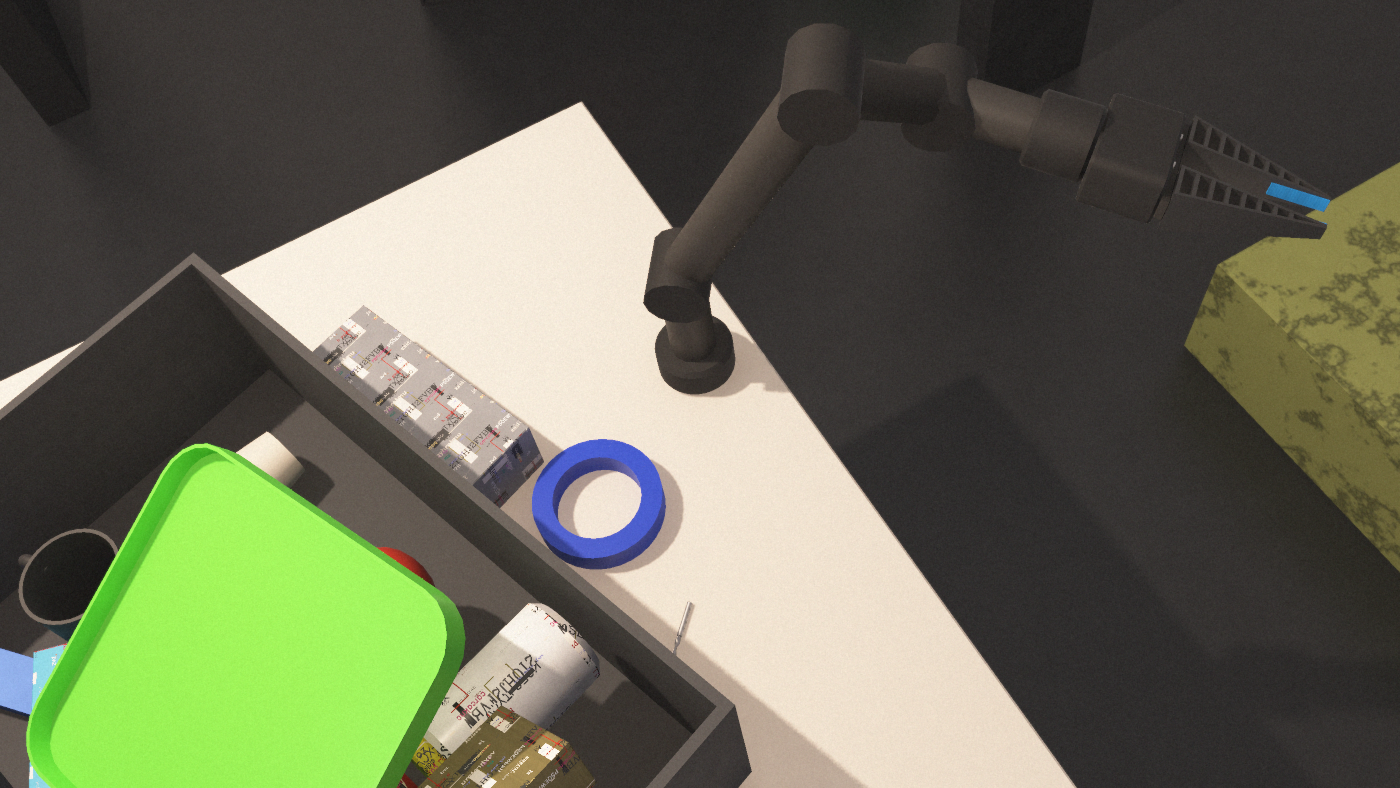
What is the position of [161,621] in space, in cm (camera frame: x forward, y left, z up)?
(90.1, 37.9, -16.0)

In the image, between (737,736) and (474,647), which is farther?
(474,647)

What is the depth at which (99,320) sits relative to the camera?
2.39 metres

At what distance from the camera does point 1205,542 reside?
195.3cm

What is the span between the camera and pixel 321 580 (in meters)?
0.85

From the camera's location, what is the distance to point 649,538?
1.07m

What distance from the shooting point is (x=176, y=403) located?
1.14 m

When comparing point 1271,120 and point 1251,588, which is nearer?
point 1251,588

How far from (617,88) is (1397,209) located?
4.626ft

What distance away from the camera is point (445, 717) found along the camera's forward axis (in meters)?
0.87

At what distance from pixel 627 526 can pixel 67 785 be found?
1.469ft

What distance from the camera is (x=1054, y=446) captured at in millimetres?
2061

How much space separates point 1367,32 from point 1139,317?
815 mm

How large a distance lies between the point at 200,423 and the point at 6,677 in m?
0.27

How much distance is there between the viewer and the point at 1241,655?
1.86 m

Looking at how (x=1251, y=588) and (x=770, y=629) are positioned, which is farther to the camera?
(x=1251, y=588)

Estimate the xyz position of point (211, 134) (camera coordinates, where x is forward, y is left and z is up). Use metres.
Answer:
(2.606, 0.995, 0.529)

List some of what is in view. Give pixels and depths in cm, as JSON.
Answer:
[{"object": "jar", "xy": [514, 680], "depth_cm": 88.0}]
